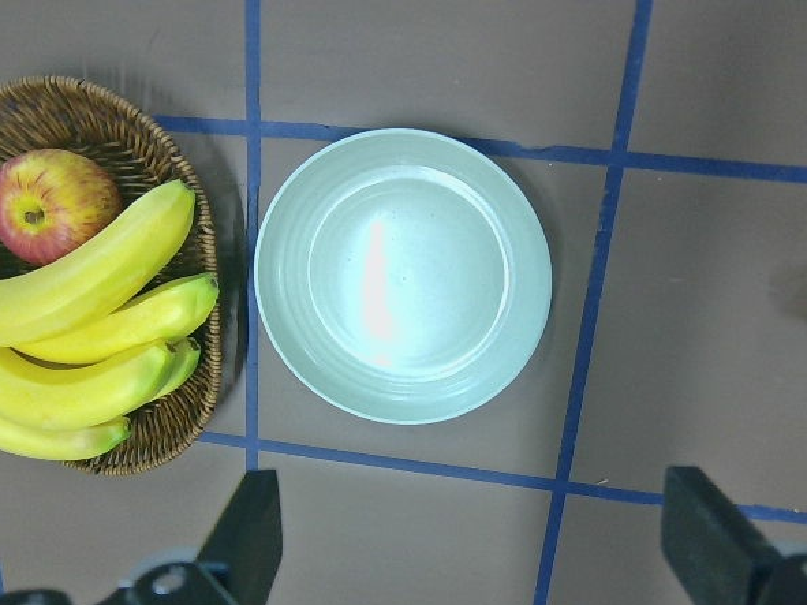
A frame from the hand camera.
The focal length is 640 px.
Q: Relative to the hand, does the plate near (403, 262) fall on the left or right? Answer in a sentence.
A: Measured against the claw, the plate lies left.
Q: in gripper-cam coordinates, is the plate an up move or a down move? Answer in a sentence.
A: In my own camera frame, to point at the plate I have to go up.
Q: How far should I advance the hand so its fingertips are level with the plate? Answer in a sentence.
A: Counting only the direction the gripper points, the plate is ahead of the jaw tips by 11.1 inches.
